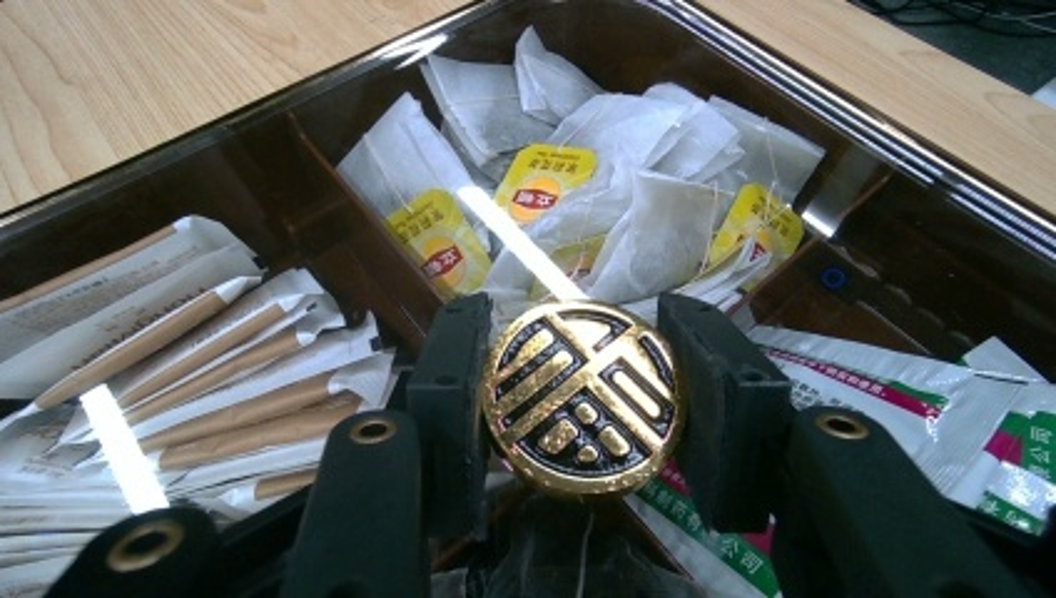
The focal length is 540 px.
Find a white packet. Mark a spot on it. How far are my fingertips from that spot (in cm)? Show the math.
Where the fingertips would meet: at (569, 330), depth: about 11.2 cm
White packet: at (658, 242), depth: about 14.7 cm
Forward = object depth - fingertip depth = 14.7 - 11.2 = 3.5 cm
Right of the fingertips: about 2.7 cm
Down from the fingertips: about -2.2 cm
Straight-line distance = sqrt(forward^2 + right^2 + down^2) = sqrt(3.5^2 + 2.7^2 + (-2.2)^2) = 4.9 cm
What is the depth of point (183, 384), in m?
0.133
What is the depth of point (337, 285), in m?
0.189
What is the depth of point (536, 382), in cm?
8.4
